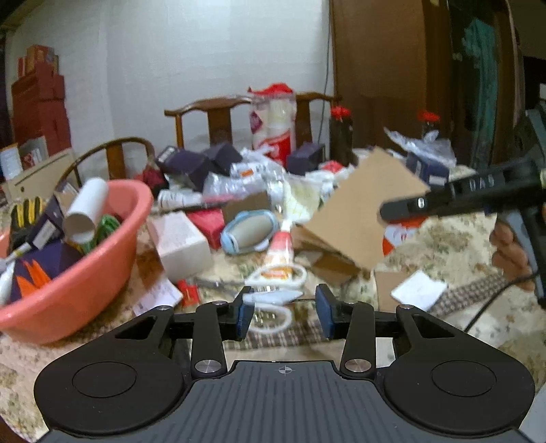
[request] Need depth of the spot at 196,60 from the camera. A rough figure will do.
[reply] roughly 45 inches
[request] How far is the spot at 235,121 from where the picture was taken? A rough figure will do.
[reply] roughly 54 inches
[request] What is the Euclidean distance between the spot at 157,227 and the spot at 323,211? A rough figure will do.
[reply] roughly 10 inches
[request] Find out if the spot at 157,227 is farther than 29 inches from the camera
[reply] no
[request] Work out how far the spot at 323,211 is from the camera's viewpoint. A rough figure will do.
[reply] roughly 9 inches
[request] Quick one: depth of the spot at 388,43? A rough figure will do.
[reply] roughly 34 inches
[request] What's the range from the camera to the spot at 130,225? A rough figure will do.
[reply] roughly 9 inches
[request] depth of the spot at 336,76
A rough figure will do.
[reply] roughly 56 inches
